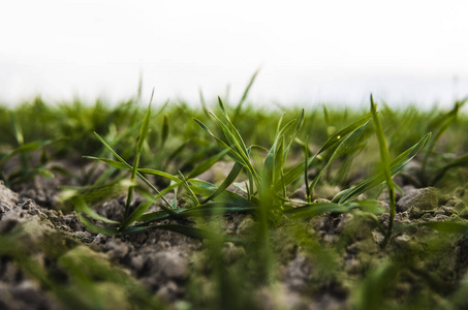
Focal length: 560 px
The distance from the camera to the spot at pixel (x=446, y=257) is 345 mm.
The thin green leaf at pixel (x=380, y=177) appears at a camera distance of 364 mm.
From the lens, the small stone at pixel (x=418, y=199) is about 415 mm away.
